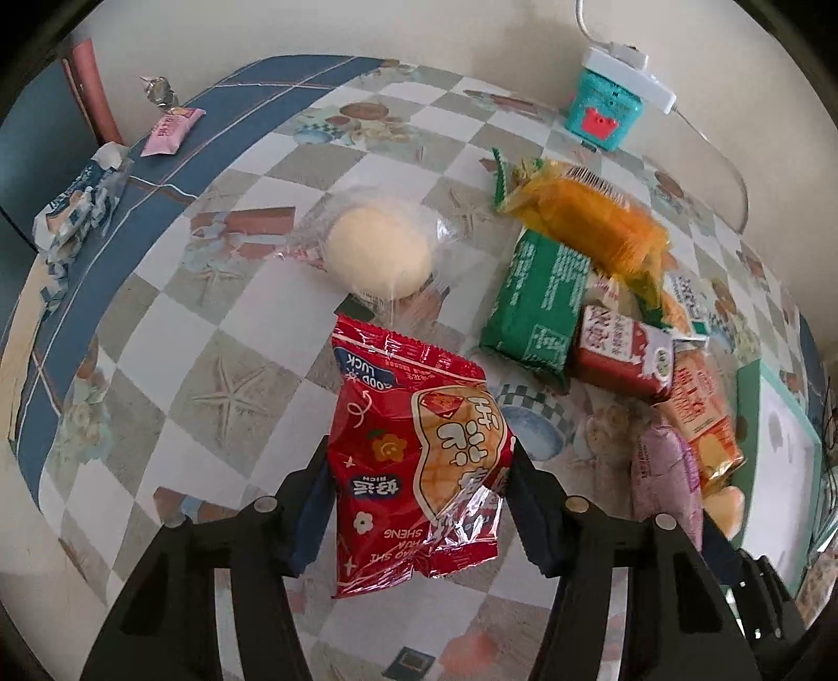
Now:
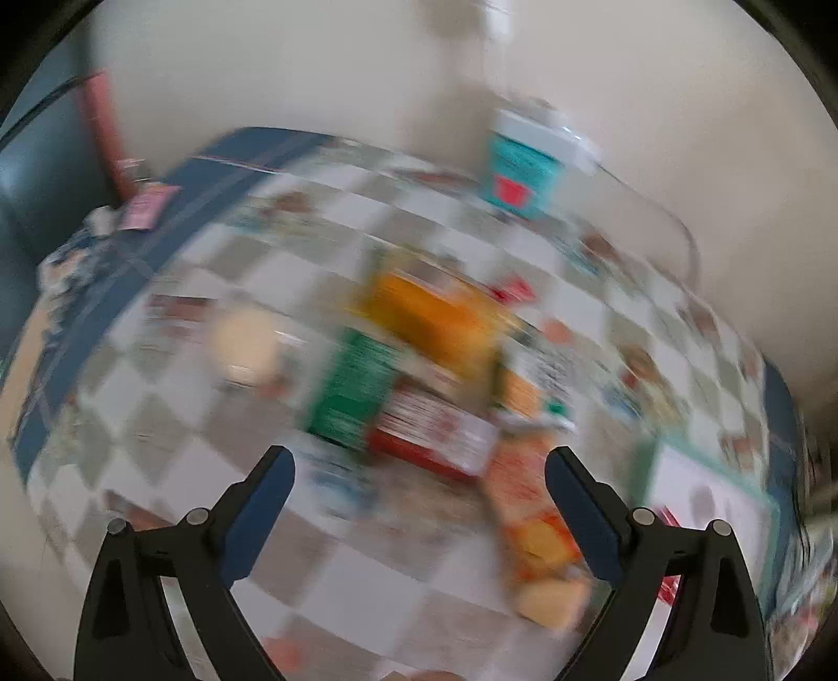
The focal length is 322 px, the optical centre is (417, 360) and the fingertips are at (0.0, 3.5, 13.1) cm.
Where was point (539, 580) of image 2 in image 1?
[711, 490]
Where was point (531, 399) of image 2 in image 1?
[683, 318]
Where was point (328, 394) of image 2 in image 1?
[524, 308]
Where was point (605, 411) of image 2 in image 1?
[712, 336]
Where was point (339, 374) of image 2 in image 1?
[533, 283]
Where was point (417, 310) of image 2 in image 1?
[599, 220]
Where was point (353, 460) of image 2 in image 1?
[543, 388]
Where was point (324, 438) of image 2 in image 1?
[524, 362]
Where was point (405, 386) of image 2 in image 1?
[589, 301]
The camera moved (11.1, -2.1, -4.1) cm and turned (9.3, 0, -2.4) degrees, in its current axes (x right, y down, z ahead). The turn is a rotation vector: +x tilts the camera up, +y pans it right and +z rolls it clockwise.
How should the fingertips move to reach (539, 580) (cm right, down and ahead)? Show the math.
Match in image 1: (711, 490)
Lens distortion: too large to triangulate
Depth ≈ 15.4 cm
Right of the camera ≈ 7.5 cm
Down from the camera ≈ 13.6 cm
Offset = (right, down, depth) − fingertips = (7.5, 13.6, 15.4) − (0.0, 3.5, 13.1) = (7.5, 10.1, 2.3) cm
Between the fingers? no
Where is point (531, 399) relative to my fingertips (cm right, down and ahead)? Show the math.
Match in image 1: (683, 318)
Lens distortion: too large to triangulate
Depth ≈ 21.3 cm
Right of the camera ≈ 7.9 cm
Down from the camera ≈ 2.7 cm
Offset = (right, down, depth) − fingertips = (7.9, 2.7, 21.3) − (0.0, 3.5, 13.1) = (7.9, -0.8, 8.2) cm
Between the fingers? no
